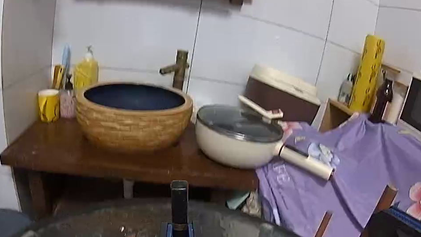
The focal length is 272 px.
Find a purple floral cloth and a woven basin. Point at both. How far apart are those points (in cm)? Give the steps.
Purple floral cloth: pixel (381, 171), depth: about 75.8 cm
Woven basin: pixel (135, 116), depth: about 70.6 cm
Gap in the image plane: about 83.2 cm
Depth gap = 75.8 - 70.6 = 5.2 cm
Straight-line distance = sqrt(gap in the image plane^2 + depth gap^2) = sqrt(83.2^2 + 5.2^2) = 83.4 cm
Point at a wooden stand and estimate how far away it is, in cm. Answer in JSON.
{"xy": [109, 156], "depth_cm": 77.9}
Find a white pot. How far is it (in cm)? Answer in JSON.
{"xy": [239, 136], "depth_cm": 73.9}
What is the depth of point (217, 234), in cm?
56.0
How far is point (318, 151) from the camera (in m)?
0.764
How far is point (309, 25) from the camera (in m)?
1.003
